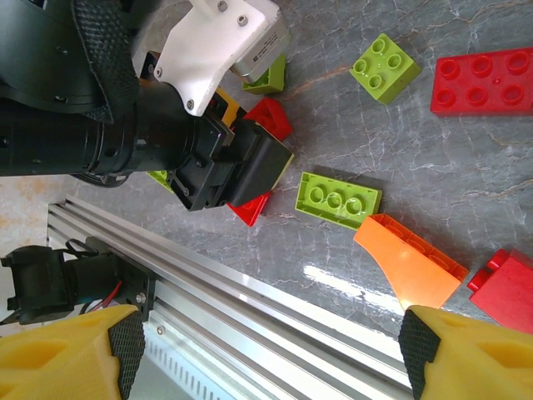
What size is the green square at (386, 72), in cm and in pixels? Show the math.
Real span ≈ 3.6 cm
Edge pixels: (364, 51), (402, 88)
Span in the image = √((402 − 364)² + (88 − 51)²) = 53 px
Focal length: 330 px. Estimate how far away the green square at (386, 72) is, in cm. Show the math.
Distance = focal length × real span / span in the image = 330 × 3.6 / 53 = 22.4 cm
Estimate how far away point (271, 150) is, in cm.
21.6
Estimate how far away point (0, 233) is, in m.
0.62
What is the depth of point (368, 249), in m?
0.21
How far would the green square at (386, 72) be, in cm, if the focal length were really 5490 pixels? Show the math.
Distance = focal length × real span / span in the image = 5490 × 3.6 / 53 = 372.9 cm
